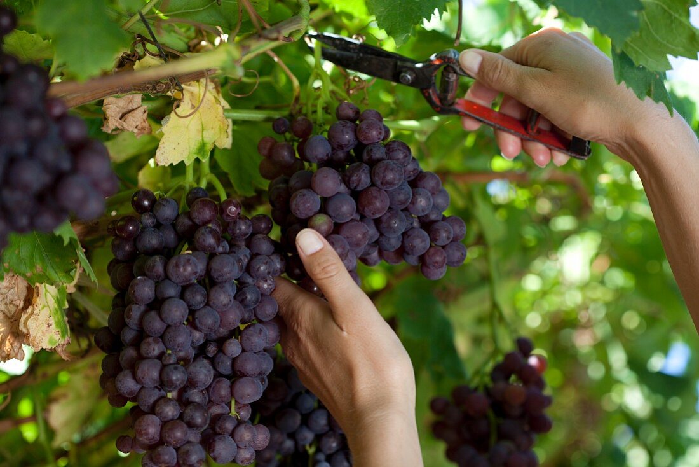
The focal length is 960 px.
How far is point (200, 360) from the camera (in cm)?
51.9
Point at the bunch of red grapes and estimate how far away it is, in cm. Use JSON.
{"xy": [358, 196], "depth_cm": 55.1}
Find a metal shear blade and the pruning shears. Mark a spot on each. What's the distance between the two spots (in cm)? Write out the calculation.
Metal shear blade: at (365, 58), depth ≈ 61.8 cm
Pruning shears: at (440, 88), depth ≈ 64.7 cm
Gap across the image ≈ 5.3 cm
Depth gap = 64.7 - 61.8 = 2.9 cm
Straight-line distance = √(gap across the image² + depth gap²) = √(5.3² + 2.9²) = 6.0 cm
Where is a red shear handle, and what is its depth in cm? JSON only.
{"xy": [522, 130], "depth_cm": 65.9}
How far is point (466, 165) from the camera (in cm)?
83.4
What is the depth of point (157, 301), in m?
0.51
